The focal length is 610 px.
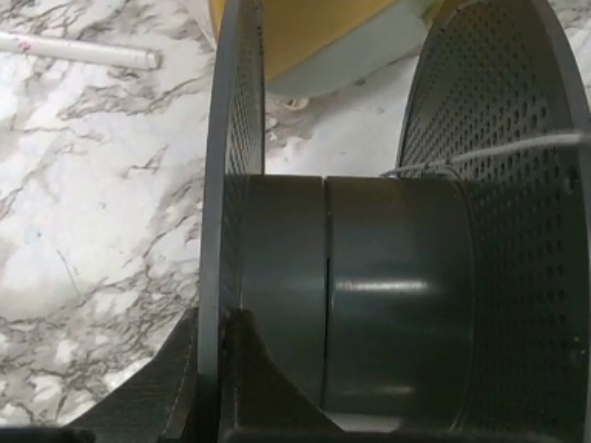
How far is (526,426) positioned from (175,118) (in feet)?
0.98

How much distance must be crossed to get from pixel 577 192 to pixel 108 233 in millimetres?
299

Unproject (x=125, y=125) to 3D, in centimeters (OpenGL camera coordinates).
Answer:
(-10.6, 6.0, -37.4)

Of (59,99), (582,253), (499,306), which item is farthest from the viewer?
(59,99)

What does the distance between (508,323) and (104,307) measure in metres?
0.27

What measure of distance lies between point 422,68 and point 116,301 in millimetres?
232

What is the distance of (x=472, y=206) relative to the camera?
16.0 centimetres

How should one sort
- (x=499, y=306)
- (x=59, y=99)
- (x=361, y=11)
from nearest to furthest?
(x=499, y=306)
(x=361, y=11)
(x=59, y=99)

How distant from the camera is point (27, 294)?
0.35 metres

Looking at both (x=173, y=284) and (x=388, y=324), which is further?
(x=173, y=284)

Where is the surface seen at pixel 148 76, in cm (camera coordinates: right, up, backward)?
(-9.3, 9.1, -38.0)

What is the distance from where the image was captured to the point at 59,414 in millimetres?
341

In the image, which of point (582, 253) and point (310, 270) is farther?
point (310, 270)

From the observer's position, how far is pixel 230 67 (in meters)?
0.12

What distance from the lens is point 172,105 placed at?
37.5 centimetres

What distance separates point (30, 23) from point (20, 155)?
89mm

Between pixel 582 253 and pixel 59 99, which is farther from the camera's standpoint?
pixel 59 99

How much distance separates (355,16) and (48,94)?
0.720 feet

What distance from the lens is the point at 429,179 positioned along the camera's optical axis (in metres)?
0.18

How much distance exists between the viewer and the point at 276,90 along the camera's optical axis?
0.930ft

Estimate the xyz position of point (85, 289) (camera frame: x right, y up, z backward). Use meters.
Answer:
(-0.127, -0.041, -0.355)

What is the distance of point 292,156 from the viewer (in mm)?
367

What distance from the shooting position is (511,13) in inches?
5.67
